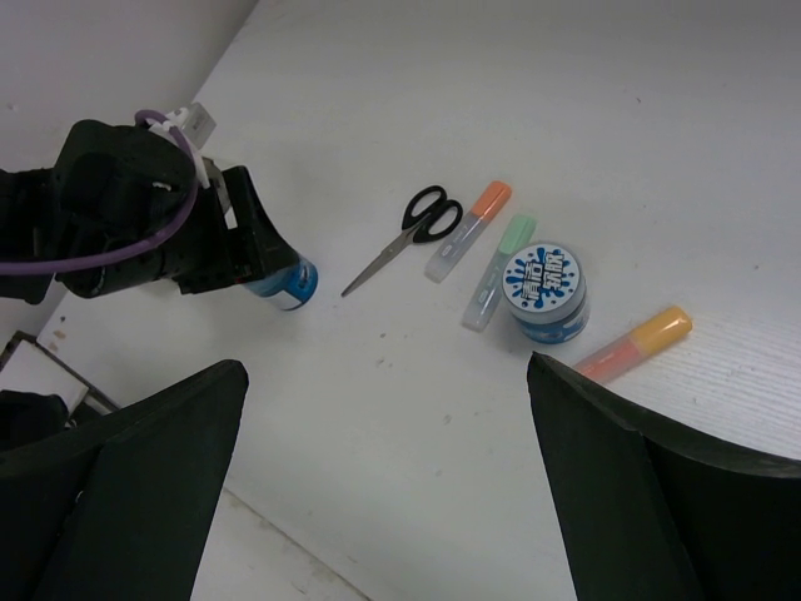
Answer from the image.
- Identify whether the highlighter located at <637, 344> is left or right of the gripper in the image.
[1] right
[2] left
- 1
- Estimate the camera's range to the highlighter located at <637, 344>.
[1] 11.9 centimeters
[2] 38.7 centimeters
[3] 69.7 centimeters
[4] 21.4 centimeters
- 2
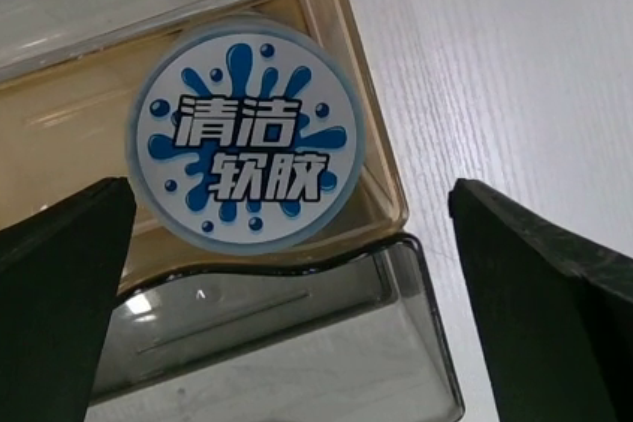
- Identify whether the smoky bin located at <325, 358> is left or right of the gripper in the image.
[1] left
[2] right
- 2
- Estimate the camera's range to the smoky bin located at <325, 358>.
[1] 45.9 centimeters
[2] 7.6 centimeters
[3] 25.2 centimeters
[4] 13.8 centimeters
- 3
